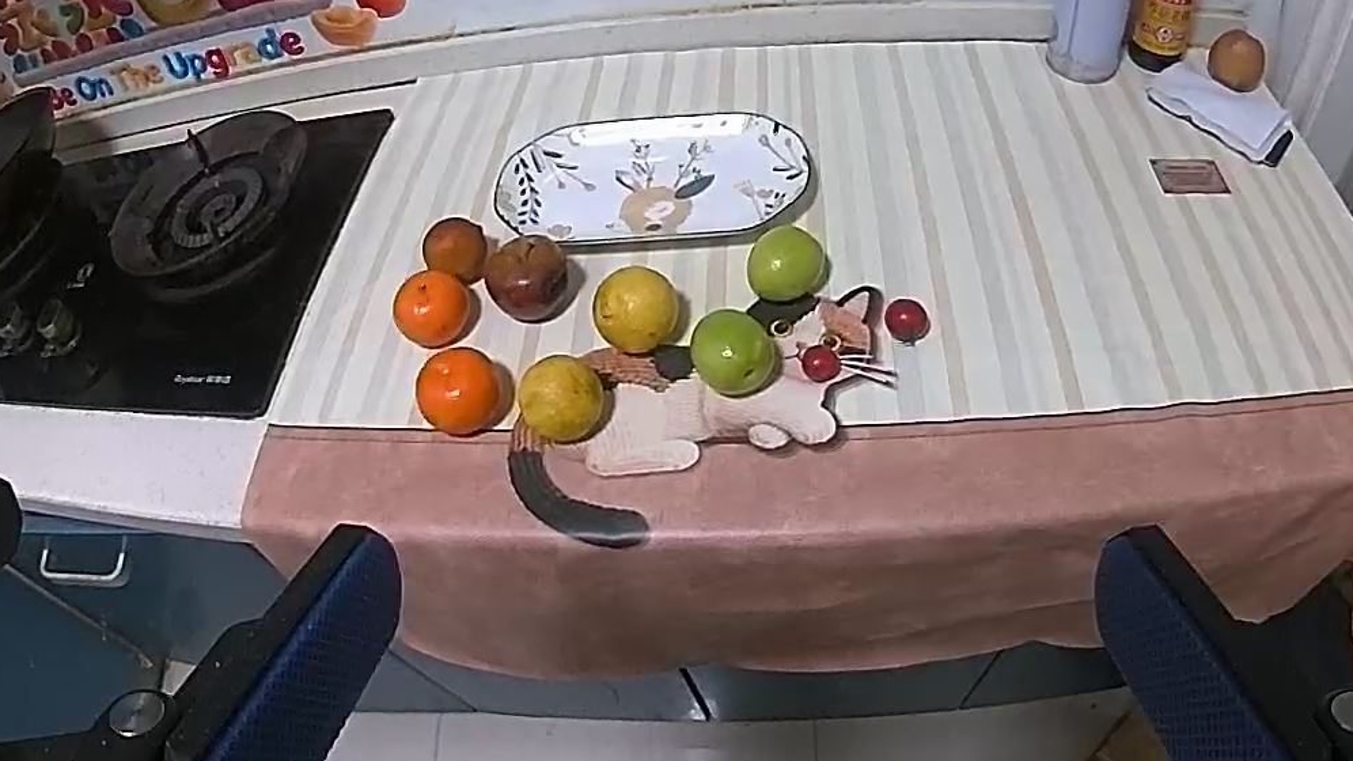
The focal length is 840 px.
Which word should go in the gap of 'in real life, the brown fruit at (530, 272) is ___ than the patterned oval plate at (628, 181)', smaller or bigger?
smaller
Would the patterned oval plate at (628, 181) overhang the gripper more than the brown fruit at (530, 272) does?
yes
